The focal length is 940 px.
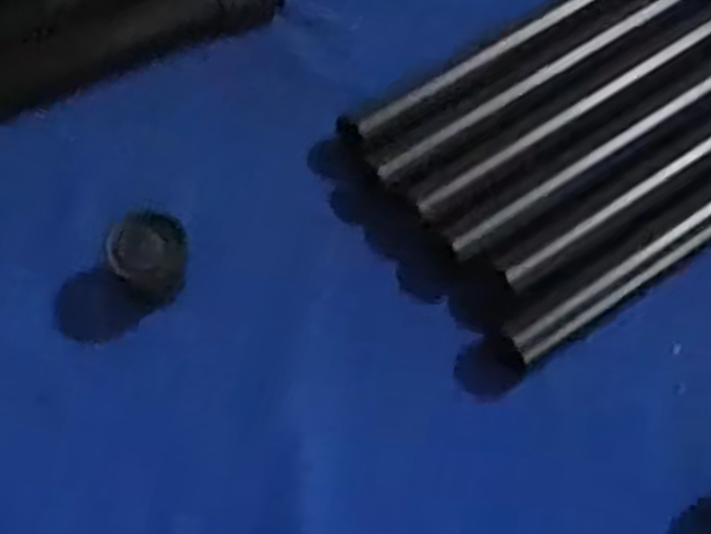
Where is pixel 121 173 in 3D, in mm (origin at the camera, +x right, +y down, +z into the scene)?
(-112, -44, 442)

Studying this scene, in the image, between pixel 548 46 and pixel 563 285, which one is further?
pixel 548 46

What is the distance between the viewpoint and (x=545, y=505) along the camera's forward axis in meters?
0.392

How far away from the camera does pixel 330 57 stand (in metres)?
0.466

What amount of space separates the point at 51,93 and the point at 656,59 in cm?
29.6

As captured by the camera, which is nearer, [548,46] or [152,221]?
[152,221]

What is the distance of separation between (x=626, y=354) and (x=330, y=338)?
127 millimetres

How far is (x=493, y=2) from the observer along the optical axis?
475 millimetres

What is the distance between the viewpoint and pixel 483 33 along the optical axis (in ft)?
1.532

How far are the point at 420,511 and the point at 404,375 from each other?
5.8 cm

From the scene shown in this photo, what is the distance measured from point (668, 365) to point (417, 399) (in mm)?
107

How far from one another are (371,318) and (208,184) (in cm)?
10.1

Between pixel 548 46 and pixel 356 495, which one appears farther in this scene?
pixel 548 46

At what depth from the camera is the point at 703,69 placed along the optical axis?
0.463m

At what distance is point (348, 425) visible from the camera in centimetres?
40.8

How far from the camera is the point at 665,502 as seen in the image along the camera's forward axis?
15.09 inches

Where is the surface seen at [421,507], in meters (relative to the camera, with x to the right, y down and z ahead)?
(0.028, 0.101, 0.399)

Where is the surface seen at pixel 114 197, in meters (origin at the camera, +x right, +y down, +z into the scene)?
(-0.114, -0.033, 0.436)

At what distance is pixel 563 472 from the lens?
39.6cm

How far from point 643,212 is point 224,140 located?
0.644 ft

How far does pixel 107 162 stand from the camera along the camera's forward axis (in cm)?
44.5
